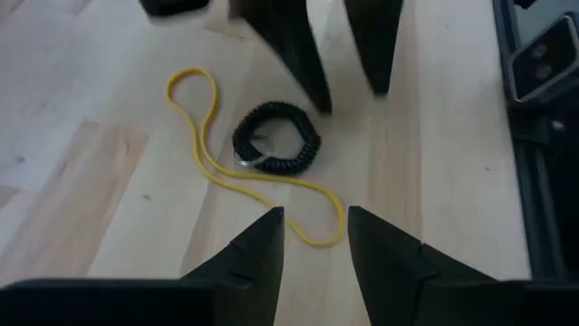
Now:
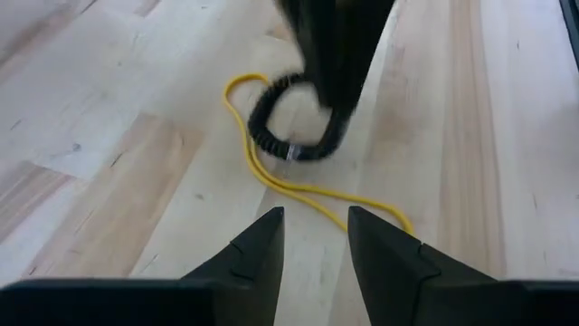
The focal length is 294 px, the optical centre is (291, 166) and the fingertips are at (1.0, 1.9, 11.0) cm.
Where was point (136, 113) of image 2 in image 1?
[78, 122]
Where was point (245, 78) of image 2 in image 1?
[186, 73]
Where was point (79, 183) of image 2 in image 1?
[27, 195]
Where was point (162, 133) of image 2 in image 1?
[107, 139]
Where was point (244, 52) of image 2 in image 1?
[184, 47]
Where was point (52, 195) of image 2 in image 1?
[3, 209]
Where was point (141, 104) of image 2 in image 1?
[83, 112]
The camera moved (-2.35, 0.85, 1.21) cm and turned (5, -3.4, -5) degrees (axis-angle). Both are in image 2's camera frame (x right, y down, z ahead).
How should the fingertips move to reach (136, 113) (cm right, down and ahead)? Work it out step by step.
In image 1: (78, 122)
Lens distortion: small
With the camera's turn undone = (78, 122) rotated by (-5, 3.4, 5) degrees = (109, 132)
Disparity in x = 109 - 136 = -27 px
Pixels from centre = 109 - 291 = -182 px
Depth = (focal length * move right - pixels from centre * move ahead) / disparity = (294 * (-2.35) - (-182) * 1.21) / (-27) = (-690.9 - (-220.22)) / (-27) = -470.68 / (-27) = 17.4 cm
Right of the camera = (x - centre x) * depth / focal length = (136 - 291) * 17.4 / 294 = -9.2 cm
Down from the camera = (y - centre y) * depth / focal length = (113 - 166) * 17.4 / 294 = -3.1 cm
From the fingertips = (right, down, depth) - fingertips = (-9.2, -3.1, 17.4) - (1.0, 1.9, 11.0) = (-10.2, -5.0, 6.4) cm
Between the fingers? no
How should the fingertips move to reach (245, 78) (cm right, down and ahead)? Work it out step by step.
In image 1: (186, 73)
Lens distortion: small
With the camera's turn undone = (186, 73) rotated by (-5, 3.4, 5) degrees = (215, 94)
Disparity in x = 215 - 245 = -30 px
Pixels from centre = 215 - 291 = -76 px
Depth = (focal length * move right - pixels from centre * move ahead) / disparity = (294 * (-2.35) - (-76) * 1.21) / (-30) = (-690.9 - (-91.96)) / (-30) = -598.94 / (-30) = 20.0 cm
Right of the camera = (x - centre x) * depth / focal length = (245 - 291) * 20.0 / 294 = -3.1 cm
Down from the camera = (y - centre y) * depth / focal length = (78 - 166) * 20.0 / 294 = -6.0 cm
From the fingertips = (right, down, depth) - fingertips = (-3.1, -6.0, 20.0) - (1.0, 1.9, 11.0) = (-4.1, -7.9, 9.0) cm
Between the fingers? no
